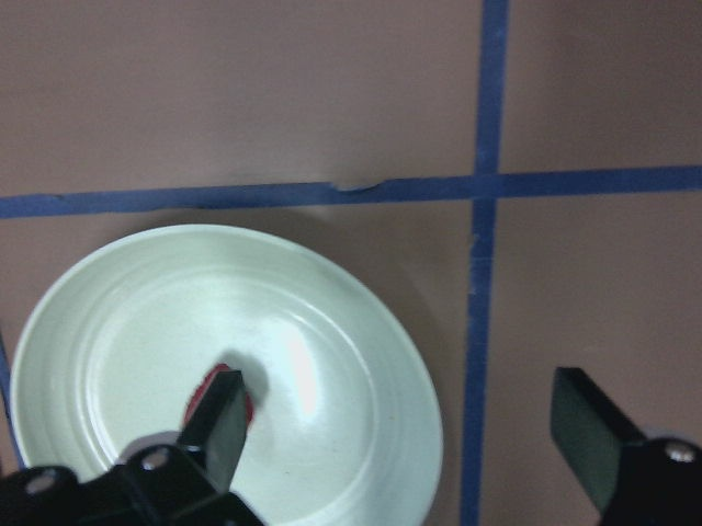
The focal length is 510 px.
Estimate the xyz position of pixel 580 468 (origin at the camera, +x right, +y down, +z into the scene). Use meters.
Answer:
(0.055, 0.051, 0.126)

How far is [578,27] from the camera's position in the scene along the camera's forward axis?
0.625 feet

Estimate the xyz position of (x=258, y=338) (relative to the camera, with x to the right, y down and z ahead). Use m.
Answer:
(-0.047, 0.036, 0.237)

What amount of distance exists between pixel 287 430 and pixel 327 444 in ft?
0.067

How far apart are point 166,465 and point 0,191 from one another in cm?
20.1

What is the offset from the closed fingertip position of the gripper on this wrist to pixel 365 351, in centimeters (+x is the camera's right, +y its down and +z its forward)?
(-0.9, 0.2, 6.9)

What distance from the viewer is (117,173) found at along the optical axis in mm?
227

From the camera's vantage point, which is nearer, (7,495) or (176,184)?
(7,495)

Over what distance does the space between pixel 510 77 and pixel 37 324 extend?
0.747ft

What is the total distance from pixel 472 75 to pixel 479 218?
0.187ft

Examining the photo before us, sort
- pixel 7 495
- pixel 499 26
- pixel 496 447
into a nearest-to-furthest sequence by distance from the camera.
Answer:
pixel 7 495, pixel 499 26, pixel 496 447

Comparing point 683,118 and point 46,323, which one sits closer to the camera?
point 683,118

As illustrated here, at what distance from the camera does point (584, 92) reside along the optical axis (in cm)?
19.7

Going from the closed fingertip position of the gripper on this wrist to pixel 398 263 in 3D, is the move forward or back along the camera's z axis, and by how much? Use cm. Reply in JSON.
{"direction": "forward", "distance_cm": 6.5}

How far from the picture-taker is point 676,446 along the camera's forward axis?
4.11 inches

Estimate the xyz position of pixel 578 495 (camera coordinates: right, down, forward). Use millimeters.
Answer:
(107, 115, 250)

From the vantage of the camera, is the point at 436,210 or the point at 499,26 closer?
the point at 499,26

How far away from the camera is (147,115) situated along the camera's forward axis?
0.714ft

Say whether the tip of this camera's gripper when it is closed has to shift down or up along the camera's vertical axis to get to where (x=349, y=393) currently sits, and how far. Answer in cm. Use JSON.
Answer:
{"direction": "down", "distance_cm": 2.4}

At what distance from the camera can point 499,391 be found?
237 millimetres

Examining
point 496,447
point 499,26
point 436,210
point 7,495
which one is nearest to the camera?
point 7,495

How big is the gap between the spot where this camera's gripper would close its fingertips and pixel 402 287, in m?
0.074

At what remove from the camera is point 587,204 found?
209 millimetres

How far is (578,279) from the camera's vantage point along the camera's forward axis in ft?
0.716

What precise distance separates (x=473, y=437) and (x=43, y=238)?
0.735 feet

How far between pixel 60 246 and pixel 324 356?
13.4cm

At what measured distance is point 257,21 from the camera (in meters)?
0.202
